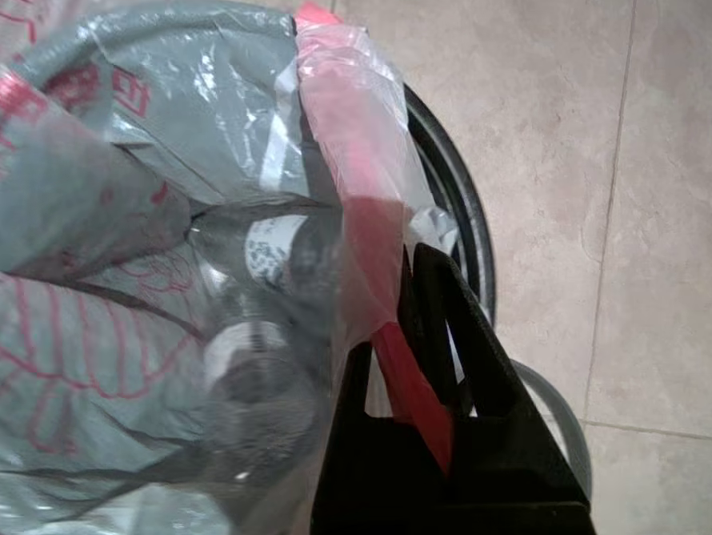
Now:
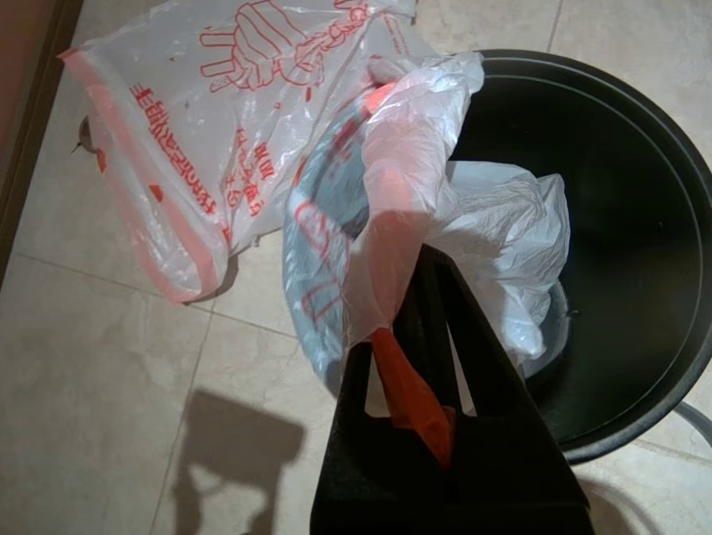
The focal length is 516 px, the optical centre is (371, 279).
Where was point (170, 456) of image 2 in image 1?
out of view
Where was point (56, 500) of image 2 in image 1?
out of view
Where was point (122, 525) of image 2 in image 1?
out of view
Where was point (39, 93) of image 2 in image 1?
out of view
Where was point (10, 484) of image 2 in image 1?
out of view
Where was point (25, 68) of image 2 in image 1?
out of view
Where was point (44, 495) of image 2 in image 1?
out of view
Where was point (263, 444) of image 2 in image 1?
hidden
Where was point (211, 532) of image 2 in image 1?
out of view
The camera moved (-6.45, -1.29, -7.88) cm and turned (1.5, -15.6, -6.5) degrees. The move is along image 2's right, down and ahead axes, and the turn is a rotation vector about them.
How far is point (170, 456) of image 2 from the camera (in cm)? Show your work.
Same point in image 1: out of view, so can't triangulate
Depth ≈ 62.4 cm
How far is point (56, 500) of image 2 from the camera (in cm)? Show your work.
Same point in image 1: out of view, so can't triangulate
Depth ≈ 64.5 cm
